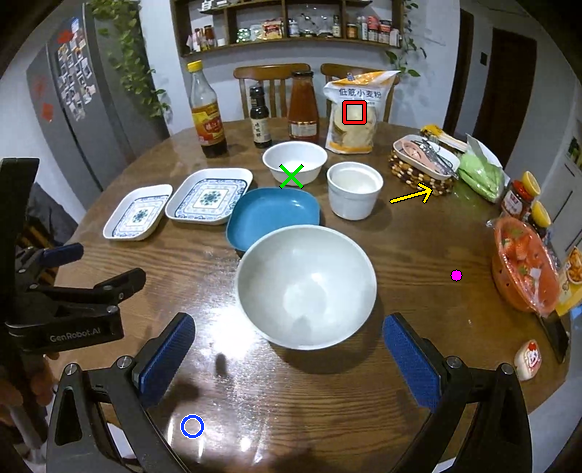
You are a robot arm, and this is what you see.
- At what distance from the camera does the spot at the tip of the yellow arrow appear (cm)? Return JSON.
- {"result_cm": 37.9}
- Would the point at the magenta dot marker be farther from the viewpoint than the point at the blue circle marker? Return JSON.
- {"result": true}
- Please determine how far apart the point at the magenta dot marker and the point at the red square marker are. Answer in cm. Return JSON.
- {"result_cm": 36.7}
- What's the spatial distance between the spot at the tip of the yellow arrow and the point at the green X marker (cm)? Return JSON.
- {"result_cm": 28.4}
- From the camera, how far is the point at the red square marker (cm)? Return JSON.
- {"result_cm": 39.3}
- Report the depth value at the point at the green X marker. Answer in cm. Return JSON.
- {"result_cm": 35.8}
